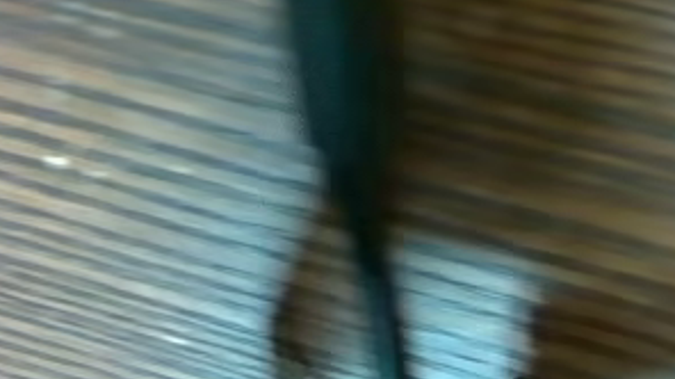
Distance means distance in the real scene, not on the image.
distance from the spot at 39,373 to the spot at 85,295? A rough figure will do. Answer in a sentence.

The direct distance between the spot at 39,373 and the spot at 85,295 works out to 0.02 m.

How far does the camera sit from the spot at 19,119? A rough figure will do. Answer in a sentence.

Judging by eye, the spot at 19,119 is 0.10 m from the camera.

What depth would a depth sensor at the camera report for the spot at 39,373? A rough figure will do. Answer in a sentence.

In camera coordinates, the spot at 39,373 has a depth of 0.12 m.

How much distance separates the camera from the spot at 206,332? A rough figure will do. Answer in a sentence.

The spot at 206,332 sits 0.11 m from the camera.

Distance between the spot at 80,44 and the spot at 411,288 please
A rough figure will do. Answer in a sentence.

The vector from the spot at 80,44 to the spot at 411,288 has a length of 0.05 m.

